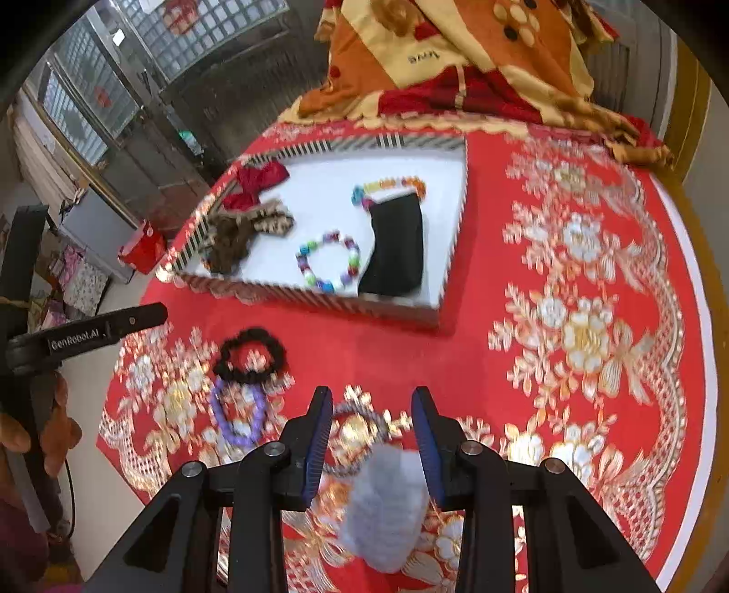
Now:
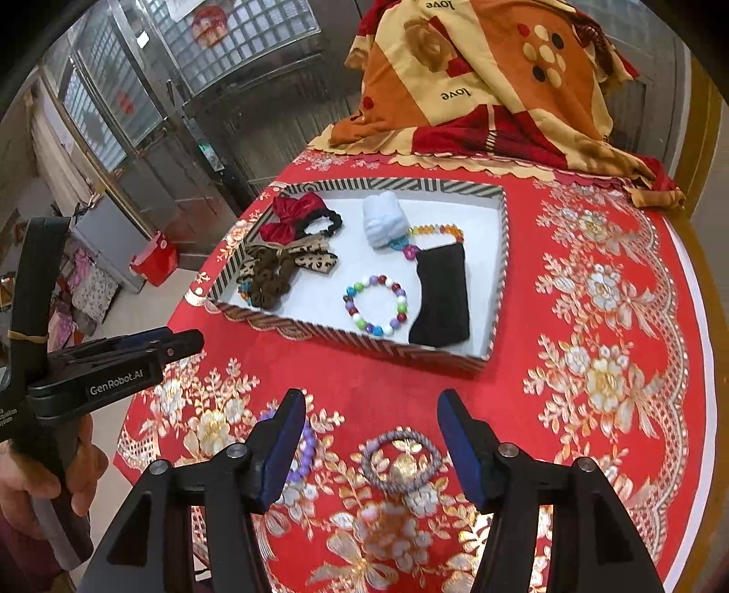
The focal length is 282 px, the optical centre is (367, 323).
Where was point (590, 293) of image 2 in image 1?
[566, 243]
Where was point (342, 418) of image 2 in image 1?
[292, 379]
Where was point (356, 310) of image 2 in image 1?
[307, 268]
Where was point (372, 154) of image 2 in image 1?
[338, 120]
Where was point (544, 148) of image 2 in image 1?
[516, 105]
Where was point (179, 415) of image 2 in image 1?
[150, 389]
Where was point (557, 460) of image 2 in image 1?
[530, 428]
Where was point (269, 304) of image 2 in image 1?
[227, 270]
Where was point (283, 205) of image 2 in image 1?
[247, 175]
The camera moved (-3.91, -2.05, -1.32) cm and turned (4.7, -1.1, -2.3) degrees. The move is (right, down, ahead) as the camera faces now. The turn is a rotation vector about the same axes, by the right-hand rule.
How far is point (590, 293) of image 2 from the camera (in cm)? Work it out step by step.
In image 1: (566, 243)
Lens distortion: too large to triangulate
Depth by eye ≈ 23.0 cm
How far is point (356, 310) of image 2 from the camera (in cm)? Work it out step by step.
In image 1: (307, 268)
Lens distortion: small
With the camera's turn undone = (307, 268) rotated by (-4.7, 1.1, 2.3) degrees = (315, 290)
Shift in x = 315 - 356 = -41 px
Pixels from centre = 315 - 367 = -52 px
Depth = (focal length × move right - pixels from centre × move ahead) / shift = (282 × (-3.91) - (-52) × (-1.32)) / (-41) = (-1102.62 - 68.64) / (-41) = -1171.26 / (-41) = 28.6 cm
